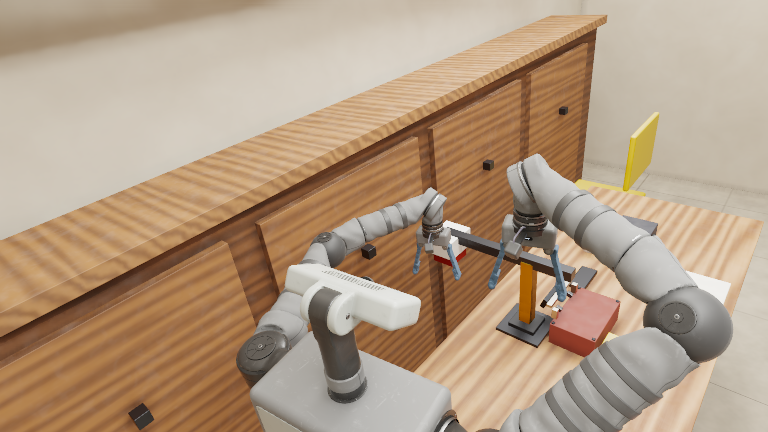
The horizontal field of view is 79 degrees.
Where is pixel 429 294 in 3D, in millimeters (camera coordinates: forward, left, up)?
(2211, -216, -373)

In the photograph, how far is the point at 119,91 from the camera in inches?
55.37

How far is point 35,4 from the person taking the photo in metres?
1.208

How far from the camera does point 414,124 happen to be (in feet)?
6.049

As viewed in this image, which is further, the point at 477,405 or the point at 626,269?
the point at 477,405

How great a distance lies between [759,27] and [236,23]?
11.189 ft

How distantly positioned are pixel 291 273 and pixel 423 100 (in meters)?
1.252

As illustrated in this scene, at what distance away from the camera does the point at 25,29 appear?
1206 millimetres

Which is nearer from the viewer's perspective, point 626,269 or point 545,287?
point 626,269

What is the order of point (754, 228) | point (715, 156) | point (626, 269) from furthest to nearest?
point (715, 156) > point (754, 228) > point (626, 269)

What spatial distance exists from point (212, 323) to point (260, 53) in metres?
0.993

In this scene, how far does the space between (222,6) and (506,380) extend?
1.520 metres

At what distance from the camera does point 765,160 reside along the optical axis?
3407 mm

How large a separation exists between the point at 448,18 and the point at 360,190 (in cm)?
136.6

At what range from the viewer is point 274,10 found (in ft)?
5.659

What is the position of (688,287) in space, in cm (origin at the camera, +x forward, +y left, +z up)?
(60.4, -39.5, -9.3)

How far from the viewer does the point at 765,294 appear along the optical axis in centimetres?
262.6

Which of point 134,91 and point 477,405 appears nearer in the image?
point 477,405

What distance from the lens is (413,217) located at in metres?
1.318

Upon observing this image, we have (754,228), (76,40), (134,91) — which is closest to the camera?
(76,40)

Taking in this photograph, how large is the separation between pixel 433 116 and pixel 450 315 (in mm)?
1068

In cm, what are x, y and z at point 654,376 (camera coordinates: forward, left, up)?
(58.7, -34.1, -20.2)

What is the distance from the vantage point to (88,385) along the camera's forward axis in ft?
3.641
